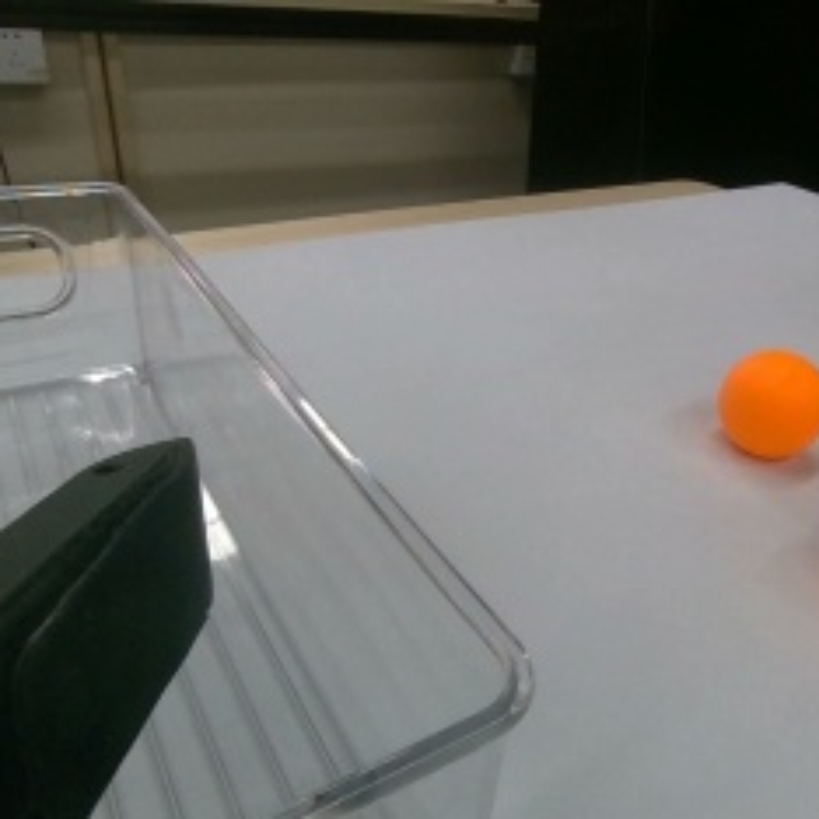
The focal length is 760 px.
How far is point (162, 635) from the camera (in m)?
0.079
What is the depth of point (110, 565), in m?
0.070
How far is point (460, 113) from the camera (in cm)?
174.3
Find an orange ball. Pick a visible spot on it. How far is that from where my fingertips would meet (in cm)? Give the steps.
Where the fingertips would meet: pixel (544, 470), depth ≈ 11.4 cm
Orange ball: pixel (775, 390), depth ≈ 27.0 cm
Forward = object depth - fingertip depth = 27.0 - 11.4 = 15.6 cm
Right of the fingertips ≈ 9.5 cm
Down from the fingertips ≈ -1.8 cm
Distance = √(forward² + right² + down²) = √(15.6² + 9.5² + (-1.8)²) = 18.4 cm
